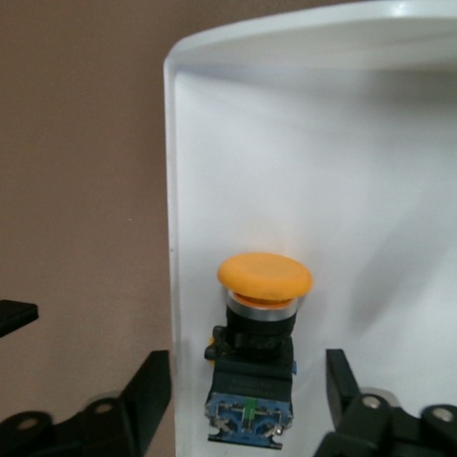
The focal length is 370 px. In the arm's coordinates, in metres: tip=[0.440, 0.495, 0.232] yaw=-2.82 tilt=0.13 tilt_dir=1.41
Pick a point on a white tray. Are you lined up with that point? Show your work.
White tray: pixel (423, 189)
Going straight down, the gripper lands at: (247, 364)
Gap right in the image ≈ 0.079 m
Gap up in the image ≈ 0.075 m
Image right, in the arm's axes = (cos(yaw), sin(yaw)) = (cos(-2.82), sin(-2.82)) = (-0.949, -0.316)
Image up, in the arm's axes = (-sin(yaw), cos(yaw)) = (0.316, -0.949)
Move = gap right × image right + gap up × image up = 0.079 × (-0.949, -0.316) + 0.075 × (0.316, -0.949) = (-0.051, -0.096) m
New position = tip + move = (0.440, 0.495) + (-0.051, -0.096) = (0.389, 0.399) m
Length of the move = √((-0.051)² + (-0.096)²) = 0.109 m
Lined up (within 0.02 m)? 0.109 ≥ 0.02, so no
